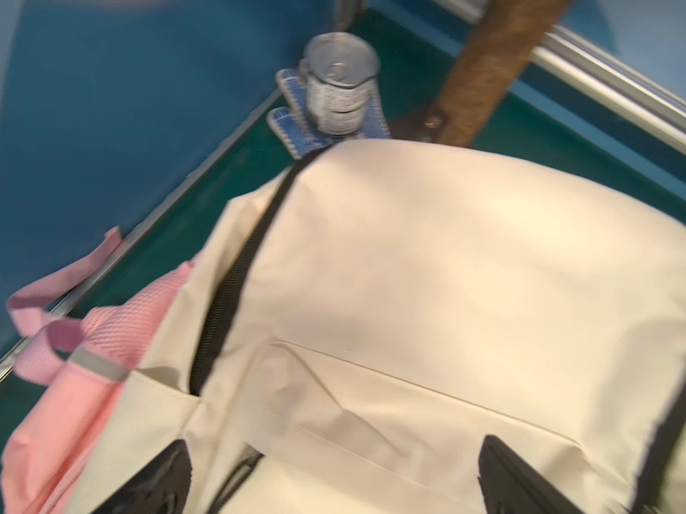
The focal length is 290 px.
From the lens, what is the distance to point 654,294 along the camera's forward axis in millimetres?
185

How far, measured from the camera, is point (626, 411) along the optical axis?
18.5cm

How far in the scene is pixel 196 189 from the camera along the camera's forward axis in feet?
1.004

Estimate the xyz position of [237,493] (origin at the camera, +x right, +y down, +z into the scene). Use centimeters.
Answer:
(-6.7, 14.0, 17.5)

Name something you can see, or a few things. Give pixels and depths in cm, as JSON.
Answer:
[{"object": "metal can", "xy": [340, 84], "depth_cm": 29.0}]

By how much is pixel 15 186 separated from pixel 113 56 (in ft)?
0.391

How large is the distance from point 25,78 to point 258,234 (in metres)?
0.181

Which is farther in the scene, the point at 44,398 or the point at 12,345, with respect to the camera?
the point at 12,345

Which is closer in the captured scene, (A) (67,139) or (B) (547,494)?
(B) (547,494)

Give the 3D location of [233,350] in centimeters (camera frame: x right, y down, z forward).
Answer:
(-7.1, 5.6, 18.1)

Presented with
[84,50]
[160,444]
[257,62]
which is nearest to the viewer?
[160,444]

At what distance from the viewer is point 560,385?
0.192 m

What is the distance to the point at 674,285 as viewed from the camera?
18.2 cm

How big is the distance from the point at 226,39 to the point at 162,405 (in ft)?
1.039

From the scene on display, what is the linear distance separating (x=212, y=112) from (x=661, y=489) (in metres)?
0.465

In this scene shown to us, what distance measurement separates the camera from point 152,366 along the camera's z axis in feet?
0.517

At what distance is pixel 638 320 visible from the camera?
0.614ft

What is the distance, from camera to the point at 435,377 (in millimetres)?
194
